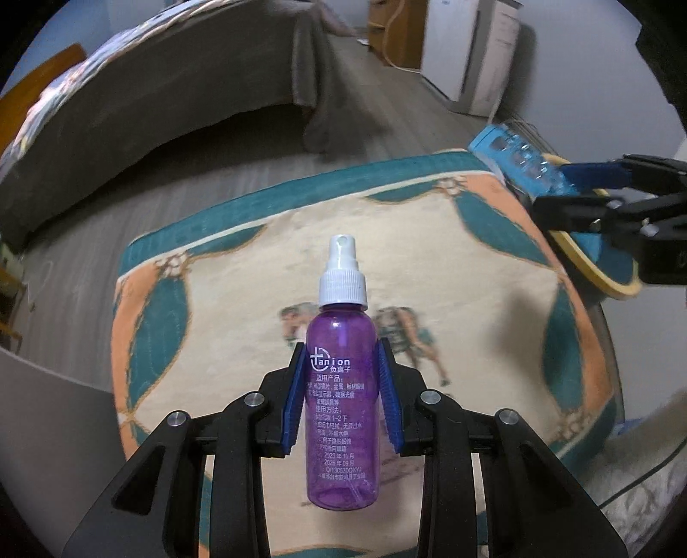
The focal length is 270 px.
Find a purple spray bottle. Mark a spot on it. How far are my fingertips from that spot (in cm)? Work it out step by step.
Where the fingertips would meet: at (343, 352), depth: about 13.1 cm
Purple spray bottle: at (342, 421), depth: about 9.1 cm
Ahead = object depth - fingertip depth = 9.1 - 13.1 = -4.0 cm
Right of the fingertips: about 0.0 cm
Down from the fingertips: about 1.7 cm
Straight-line distance = sqrt(ahead^2 + right^2 + down^2) = sqrt((-4.0)^2 + 0.0^2 + 1.7^2) = 4.3 cm
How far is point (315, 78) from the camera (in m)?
0.514
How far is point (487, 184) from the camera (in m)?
0.284
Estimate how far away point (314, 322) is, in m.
0.111
